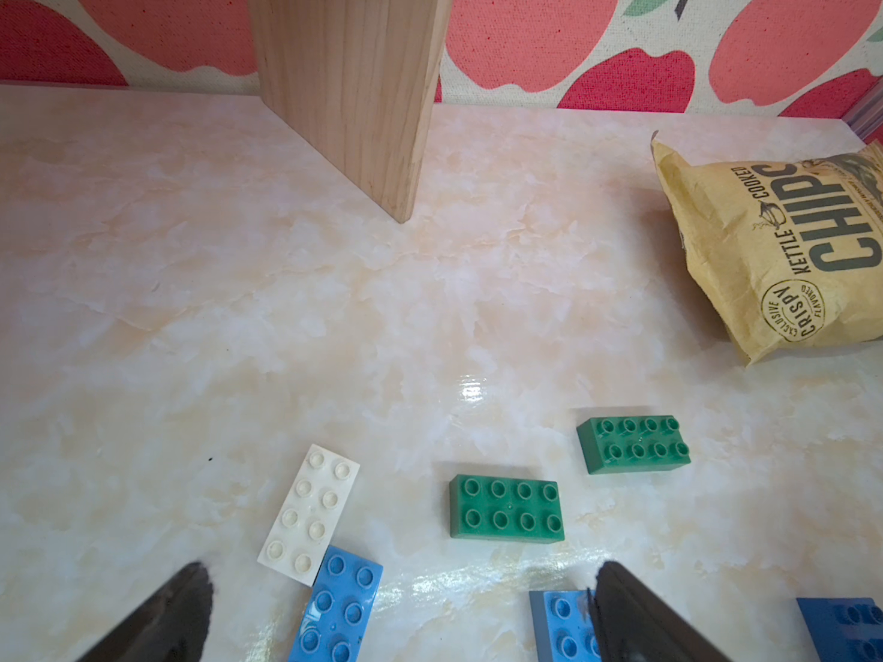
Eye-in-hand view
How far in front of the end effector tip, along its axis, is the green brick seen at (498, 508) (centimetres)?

11.0 centimetres

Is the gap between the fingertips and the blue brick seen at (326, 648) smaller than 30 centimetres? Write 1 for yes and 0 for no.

1

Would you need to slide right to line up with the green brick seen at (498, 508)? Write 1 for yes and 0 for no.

1

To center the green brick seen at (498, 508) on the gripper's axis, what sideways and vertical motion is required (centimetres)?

right by 5.5 centimetres, then down by 9.5 centimetres

